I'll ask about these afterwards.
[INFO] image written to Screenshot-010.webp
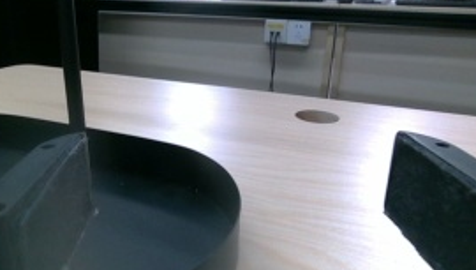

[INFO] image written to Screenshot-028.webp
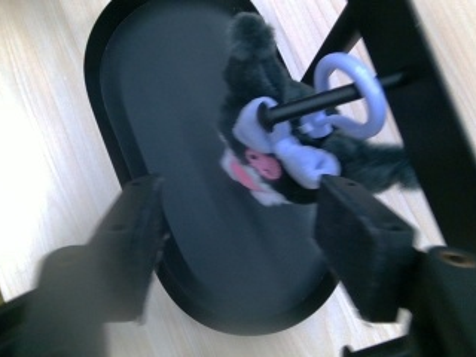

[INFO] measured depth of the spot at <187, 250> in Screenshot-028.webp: 271 mm
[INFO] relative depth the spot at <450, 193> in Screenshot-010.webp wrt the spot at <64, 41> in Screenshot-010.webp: -173 mm
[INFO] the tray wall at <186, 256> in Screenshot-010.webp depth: 200 mm
